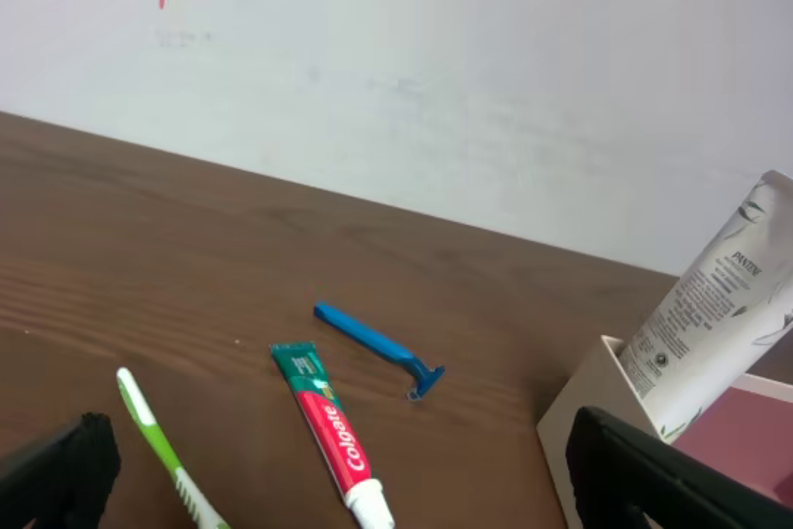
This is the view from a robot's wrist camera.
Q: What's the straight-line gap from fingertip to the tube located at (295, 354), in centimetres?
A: 24.2 centimeters
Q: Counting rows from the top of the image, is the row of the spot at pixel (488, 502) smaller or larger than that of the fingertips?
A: larger
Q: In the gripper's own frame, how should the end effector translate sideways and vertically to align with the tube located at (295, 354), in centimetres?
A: 2.5 centimeters left, 13.1 centimeters down
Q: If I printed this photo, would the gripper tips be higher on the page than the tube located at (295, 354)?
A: no
